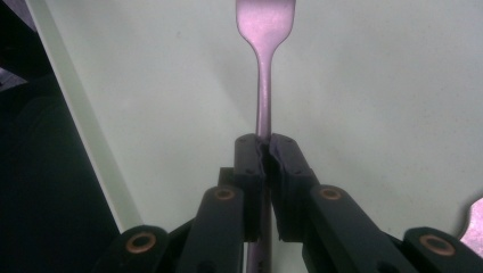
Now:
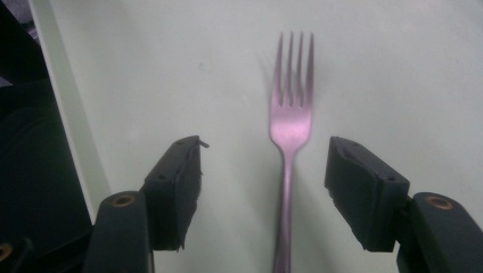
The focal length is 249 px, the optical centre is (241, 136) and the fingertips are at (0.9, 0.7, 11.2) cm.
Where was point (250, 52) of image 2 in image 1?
[221, 14]
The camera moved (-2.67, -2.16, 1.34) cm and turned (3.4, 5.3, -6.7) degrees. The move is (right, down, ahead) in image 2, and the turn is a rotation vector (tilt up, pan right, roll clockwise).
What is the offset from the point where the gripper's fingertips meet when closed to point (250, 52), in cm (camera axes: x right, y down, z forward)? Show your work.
Match in image 1: (221, 14)
Lens distortion: small
With the camera's turn undone = (221, 14) rotated by (-3.4, -5.3, 6.7) degrees = (212, 28)
Parallax in x = 212 - 250 = -38 px
Pixels from centre = 212 - 241 = -29 px
Depth = (focal length * move right - pixels from centre * move ahead) / parallax = (249 * (-2.67) - (-29) * 1.34) / (-38) = (-664.83 - (-38.86)) / (-38) = -625.97 / (-38) = 16.5 cm
Right of the camera = (x - centre x) * depth / focal length = (250 - 241) * 16.5 / 249 = 0.6 cm
Down from the camera = (y - centre y) * depth / focal length = (52 - 136) * 16.5 / 249 = -5.6 cm
From the fingertips = (right, down, depth) - fingertips = (0.6, -5.6, 16.5) - (0.9, 0.7, 11.2) = (-0.3, -6.3, 5.3) cm
Between the fingers? no
